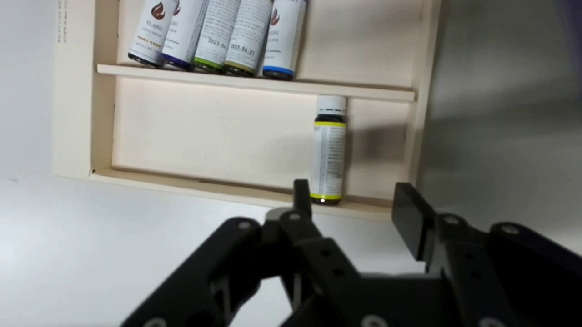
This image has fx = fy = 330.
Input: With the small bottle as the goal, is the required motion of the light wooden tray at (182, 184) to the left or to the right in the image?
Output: Right
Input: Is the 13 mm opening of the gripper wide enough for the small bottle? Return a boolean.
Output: False
